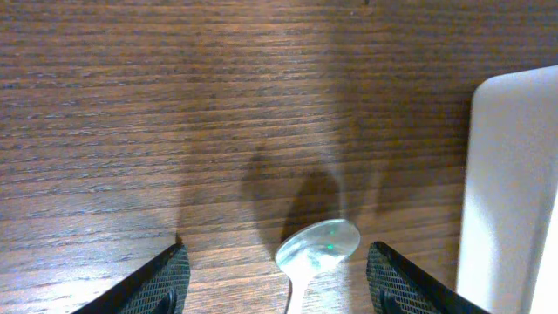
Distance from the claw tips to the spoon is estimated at 0.7 inches.
